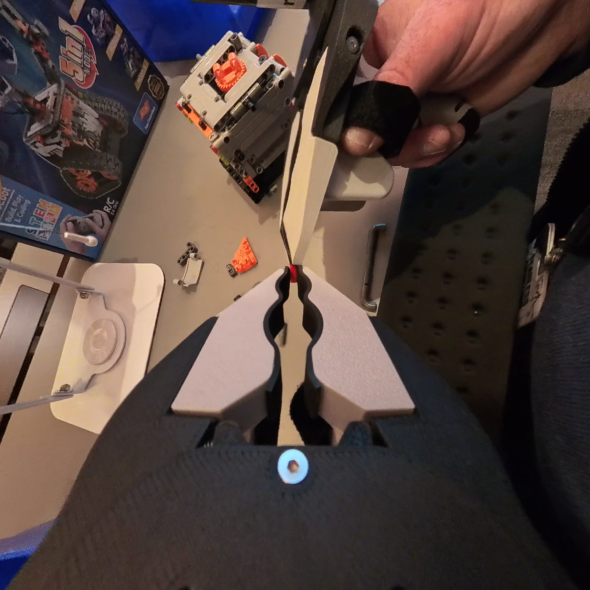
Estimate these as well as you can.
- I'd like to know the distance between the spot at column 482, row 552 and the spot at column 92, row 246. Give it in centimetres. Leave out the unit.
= 49.7
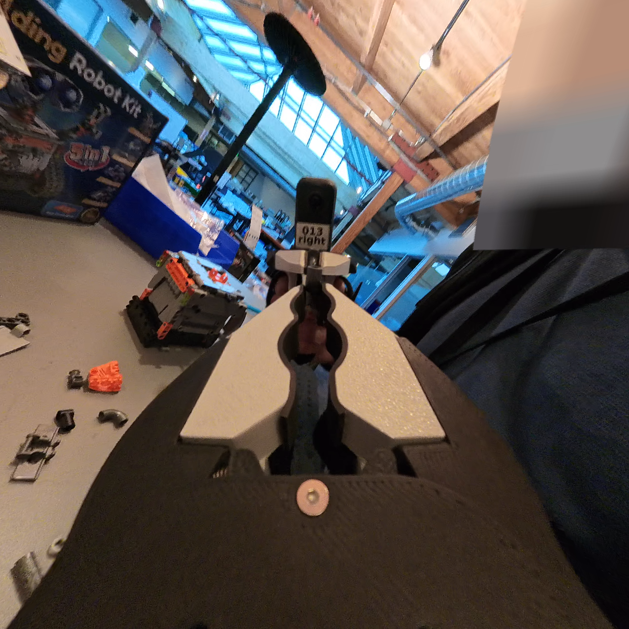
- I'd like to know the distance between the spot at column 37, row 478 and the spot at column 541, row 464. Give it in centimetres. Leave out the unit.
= 33.2
